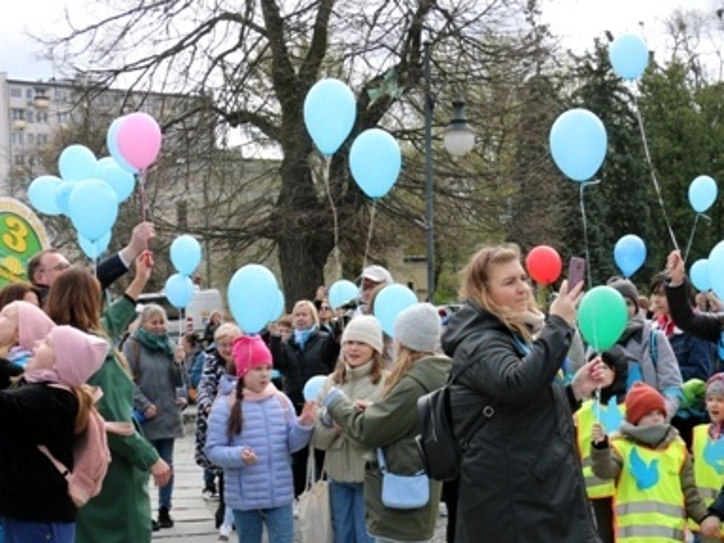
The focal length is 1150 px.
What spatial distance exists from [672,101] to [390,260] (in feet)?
40.4

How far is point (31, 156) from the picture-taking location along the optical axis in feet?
157

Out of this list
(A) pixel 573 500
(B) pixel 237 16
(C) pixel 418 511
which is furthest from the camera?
(B) pixel 237 16

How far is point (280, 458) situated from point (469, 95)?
1595 cm

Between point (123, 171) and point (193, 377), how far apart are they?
7861 mm

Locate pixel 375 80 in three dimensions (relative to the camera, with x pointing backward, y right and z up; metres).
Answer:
(-20.75, 0.24, 3.41)

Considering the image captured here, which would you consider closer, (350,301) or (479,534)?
(479,534)

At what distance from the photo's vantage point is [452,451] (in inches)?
178

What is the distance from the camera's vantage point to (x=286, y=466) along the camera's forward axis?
6370 millimetres

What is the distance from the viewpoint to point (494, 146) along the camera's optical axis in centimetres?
2384

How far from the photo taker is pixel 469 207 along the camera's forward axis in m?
22.5

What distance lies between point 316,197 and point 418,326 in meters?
16.3

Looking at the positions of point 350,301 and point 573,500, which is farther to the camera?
point 350,301

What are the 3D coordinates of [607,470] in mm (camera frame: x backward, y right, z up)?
(-5686, 1225, -989)

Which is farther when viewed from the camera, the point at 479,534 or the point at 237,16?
the point at 237,16

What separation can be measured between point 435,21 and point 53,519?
18.1 metres

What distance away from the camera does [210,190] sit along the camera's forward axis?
75.6 ft

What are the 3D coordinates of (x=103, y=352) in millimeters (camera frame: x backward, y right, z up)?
(-4321, -971, -305)

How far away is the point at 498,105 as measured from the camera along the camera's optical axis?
858 inches

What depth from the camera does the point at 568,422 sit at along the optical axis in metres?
4.46

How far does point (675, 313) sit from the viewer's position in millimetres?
6794

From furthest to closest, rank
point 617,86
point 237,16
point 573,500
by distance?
1. point 617,86
2. point 237,16
3. point 573,500

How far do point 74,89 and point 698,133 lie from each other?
2242cm
